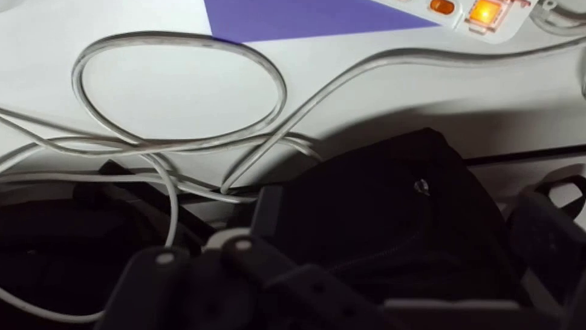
**how far apart point <331, 266> and the larger switch at pixel <484, 12>
Tell me briefly.**
Just about 0.266 m.

**Could you tell me how far apart point <95, 229> and point <123, 2> really are? Tell me briefly.**
Approximately 0.272 m.

**Say the depth of the larger switch at pixel <484, 12>. Tell me briefly.**
Maybe 0.380 m.

**I need to know if point <337, 38> is closer than 0.3 m to the camera. Write 1 for yes and 0 for no.**
0

**Which lies at the greater depth: point <123, 2> or point <558, 170>? Answer in a sentence.**
It would be point <558, 170>.

**What's the as-the-crow-flies distance from point <36, 268> to point <188, 52>? Tell me briefly.**
Straight line: 0.300 m.

**Checking: how far is point <188, 52> from my camera right now? Answer in a sentence.**
I'd estimate 0.460 m.

**quick check: point <331, 266> or point <95, 229> closer to cam? Tell me briefly.**
Should be point <331, 266>.

